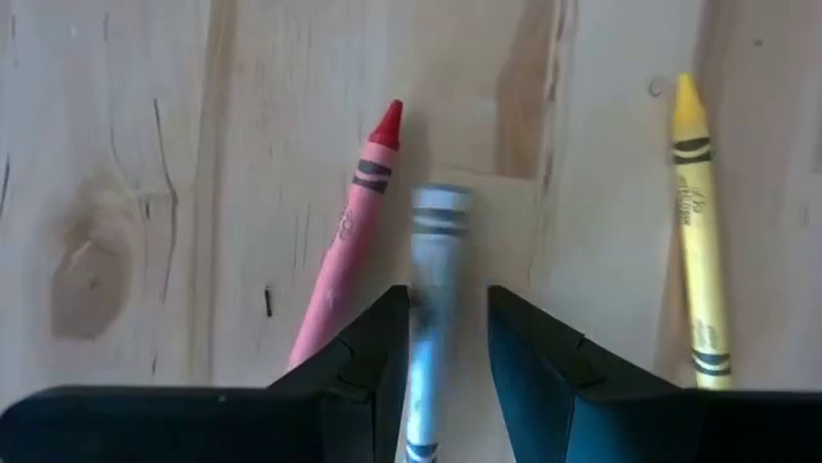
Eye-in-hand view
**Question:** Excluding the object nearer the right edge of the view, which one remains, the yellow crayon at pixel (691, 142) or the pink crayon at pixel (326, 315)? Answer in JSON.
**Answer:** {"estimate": "the pink crayon"}

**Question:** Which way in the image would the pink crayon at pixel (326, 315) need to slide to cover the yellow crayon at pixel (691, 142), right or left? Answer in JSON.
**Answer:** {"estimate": "right"}

